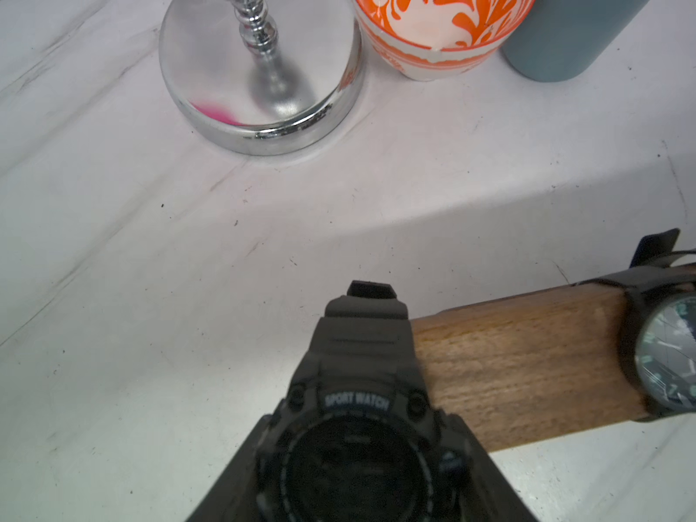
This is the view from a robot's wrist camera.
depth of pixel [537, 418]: 10.4 centimetres
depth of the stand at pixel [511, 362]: 10.4 centimetres
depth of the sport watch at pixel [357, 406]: 6.5 centimetres
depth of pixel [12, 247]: 20.4 centimetres
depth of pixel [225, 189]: 20.8 centimetres
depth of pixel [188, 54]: 19.9 centimetres
